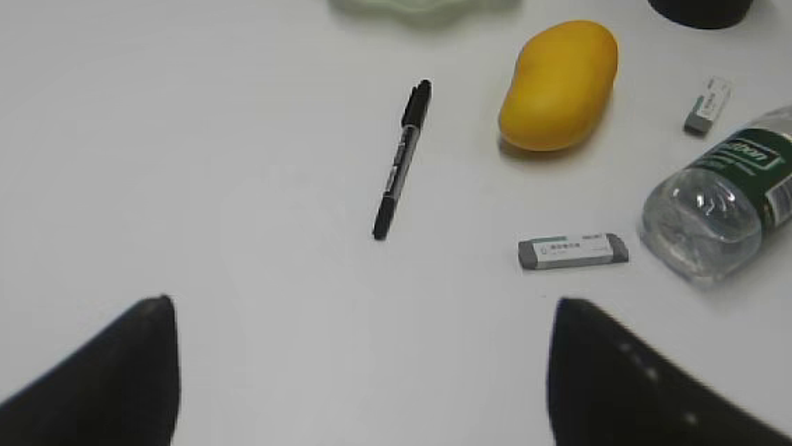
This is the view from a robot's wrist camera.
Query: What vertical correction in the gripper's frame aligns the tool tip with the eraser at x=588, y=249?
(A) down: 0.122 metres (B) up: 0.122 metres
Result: (A) down: 0.122 metres
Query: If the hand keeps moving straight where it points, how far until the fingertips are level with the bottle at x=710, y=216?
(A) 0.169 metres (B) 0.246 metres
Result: (B) 0.246 metres
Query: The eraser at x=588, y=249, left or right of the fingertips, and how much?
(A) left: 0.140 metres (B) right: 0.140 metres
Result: (B) right: 0.140 metres
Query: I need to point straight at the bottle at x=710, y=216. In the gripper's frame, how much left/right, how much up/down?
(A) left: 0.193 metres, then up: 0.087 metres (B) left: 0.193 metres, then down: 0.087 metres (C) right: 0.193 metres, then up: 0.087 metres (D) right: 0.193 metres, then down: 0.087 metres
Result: (D) right: 0.193 metres, then down: 0.087 metres
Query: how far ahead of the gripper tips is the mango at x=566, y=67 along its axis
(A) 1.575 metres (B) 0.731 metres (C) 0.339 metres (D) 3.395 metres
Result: (C) 0.339 metres
